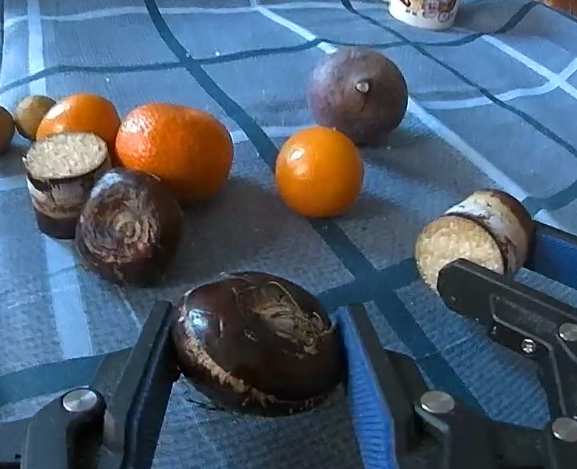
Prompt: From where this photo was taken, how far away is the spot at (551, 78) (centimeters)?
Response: 34.8 centimeters

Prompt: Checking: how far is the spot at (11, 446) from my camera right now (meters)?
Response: 0.065 meters

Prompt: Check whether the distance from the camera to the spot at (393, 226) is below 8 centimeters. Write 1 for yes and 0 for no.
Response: 0

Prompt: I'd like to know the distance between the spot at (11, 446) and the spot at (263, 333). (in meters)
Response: 0.058 meters

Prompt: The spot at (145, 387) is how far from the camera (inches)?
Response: 3.3 inches

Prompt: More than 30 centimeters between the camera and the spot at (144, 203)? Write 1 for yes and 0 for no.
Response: 0

